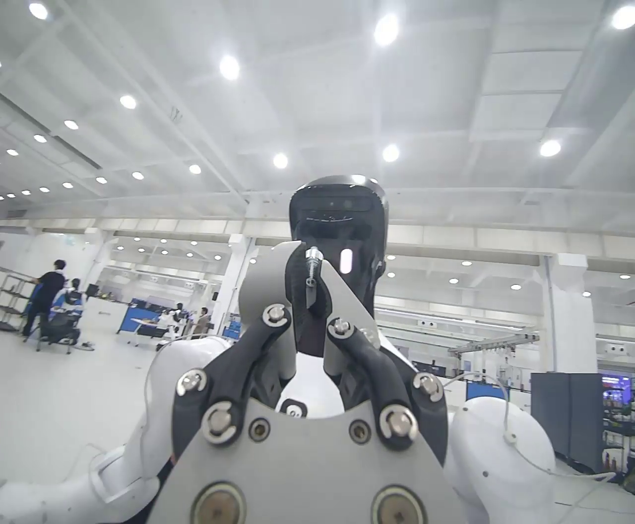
### Depth-wise, the surface at <120, 331> or the surface at <303, 114>: which comes first?
surface at <303, 114>

### Estimate how far from the lens the surface at <249, 192> is. (Unit: metres) Just the number.
5.17

### Would the surface at <122, 177> be farther from the viewpoint than the surface at <157, 289>?
No.

### Guess how far the surface at <98, 192> is from the lens. (Unit: metres) Just the number.
6.06

### the surface at <186, 185> further than 7 m from cam
No.

### Next, the distance between the surface at <186, 185> and the surface at <120, 331>. (Unit: metres) Just the number.
4.21

### how far is it the surface at <122, 177> to the surface at <98, 192>
(Unit: metres) Just the number.
1.39

